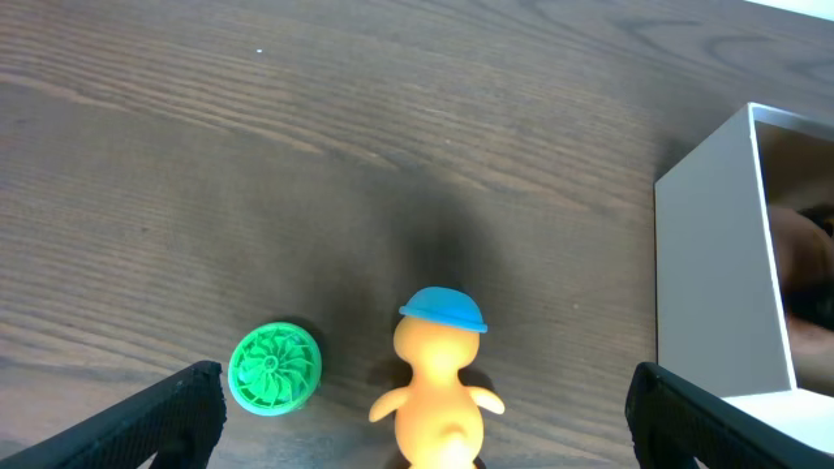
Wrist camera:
**Report the vector from the camera to the duck as three numbers in cm, with axes x right, y down, z forward.**
(1.4, 8.1, 24.0)

**With axes x right, y down, z forward, give the vector in cm that goes from the camera to the green ribbed disc.**
(-8.2, 7.6, 24.1)

